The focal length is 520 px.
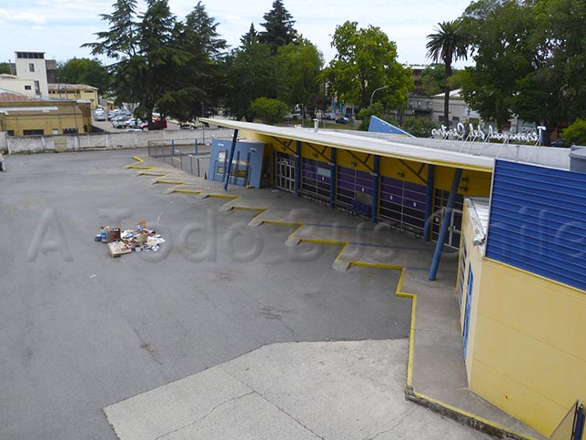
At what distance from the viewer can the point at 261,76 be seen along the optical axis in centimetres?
6055

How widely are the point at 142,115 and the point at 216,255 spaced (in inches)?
1482

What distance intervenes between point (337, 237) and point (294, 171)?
30.9 ft

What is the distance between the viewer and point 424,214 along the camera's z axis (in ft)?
69.1

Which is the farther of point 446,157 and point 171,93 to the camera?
point 171,93

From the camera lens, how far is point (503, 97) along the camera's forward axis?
42.8 metres

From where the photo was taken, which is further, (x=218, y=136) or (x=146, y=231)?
(x=218, y=136)

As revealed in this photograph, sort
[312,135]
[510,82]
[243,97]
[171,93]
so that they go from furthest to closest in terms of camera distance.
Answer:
[243,97] > [171,93] > [510,82] > [312,135]

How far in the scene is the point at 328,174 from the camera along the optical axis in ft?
88.9

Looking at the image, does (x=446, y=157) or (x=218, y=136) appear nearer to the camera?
(x=446, y=157)

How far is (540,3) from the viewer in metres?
41.5

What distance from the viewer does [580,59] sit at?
120 feet

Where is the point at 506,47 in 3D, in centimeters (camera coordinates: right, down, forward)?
(1777, -1432, 4300)

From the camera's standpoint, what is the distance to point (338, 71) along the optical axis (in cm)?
6239

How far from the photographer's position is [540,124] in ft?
143

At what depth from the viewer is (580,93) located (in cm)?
3743

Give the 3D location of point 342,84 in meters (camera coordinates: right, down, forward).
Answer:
(6.04, -16.46, 63.26)

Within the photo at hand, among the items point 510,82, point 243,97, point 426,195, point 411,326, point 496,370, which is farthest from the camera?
point 243,97

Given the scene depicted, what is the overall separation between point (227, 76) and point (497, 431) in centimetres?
5606

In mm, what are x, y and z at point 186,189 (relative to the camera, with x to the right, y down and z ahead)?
(-6342, -1795, 31356)

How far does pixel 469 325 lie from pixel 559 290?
3050 mm

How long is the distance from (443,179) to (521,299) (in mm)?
11477

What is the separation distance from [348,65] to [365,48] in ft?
9.07
